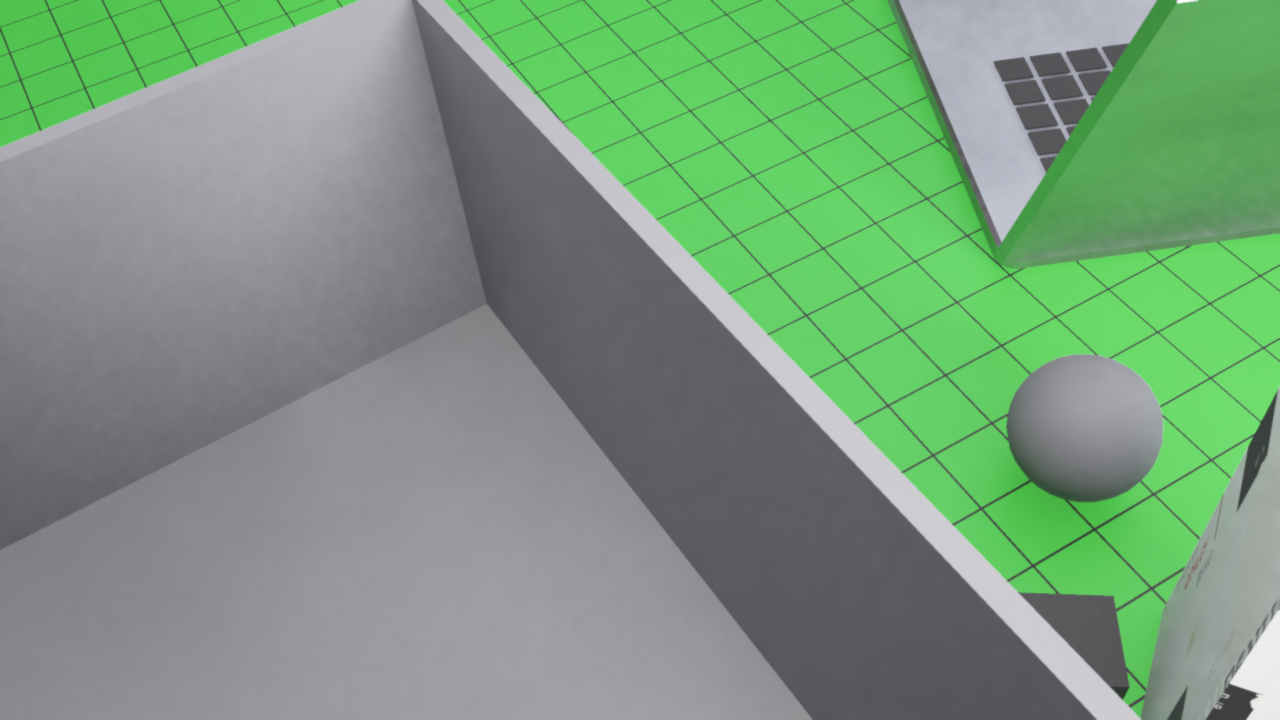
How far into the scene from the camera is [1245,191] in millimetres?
520

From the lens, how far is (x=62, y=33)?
0.745 metres

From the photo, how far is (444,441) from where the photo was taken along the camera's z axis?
530 millimetres

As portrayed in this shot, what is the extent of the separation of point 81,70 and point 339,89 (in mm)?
342

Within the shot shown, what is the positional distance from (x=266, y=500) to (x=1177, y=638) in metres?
0.348

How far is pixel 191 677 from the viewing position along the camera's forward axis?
0.469 meters

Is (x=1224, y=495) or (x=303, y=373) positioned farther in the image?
(x=303, y=373)

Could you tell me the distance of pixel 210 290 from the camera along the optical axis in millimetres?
486

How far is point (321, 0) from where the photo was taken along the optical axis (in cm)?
74.8

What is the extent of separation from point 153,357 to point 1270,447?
15.46 inches

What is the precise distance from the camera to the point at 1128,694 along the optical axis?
0.442 m

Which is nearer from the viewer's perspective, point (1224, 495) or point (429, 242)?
point (1224, 495)

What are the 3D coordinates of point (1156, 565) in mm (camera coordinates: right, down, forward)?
(195, 77, 473)

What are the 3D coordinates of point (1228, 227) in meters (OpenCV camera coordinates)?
(0.262, -0.059, 0.559)

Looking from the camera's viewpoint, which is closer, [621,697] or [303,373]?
[621,697]

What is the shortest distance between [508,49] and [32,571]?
369mm

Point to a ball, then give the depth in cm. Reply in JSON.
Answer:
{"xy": [1085, 428], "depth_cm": 45.4}

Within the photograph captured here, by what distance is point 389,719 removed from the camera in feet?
1.485
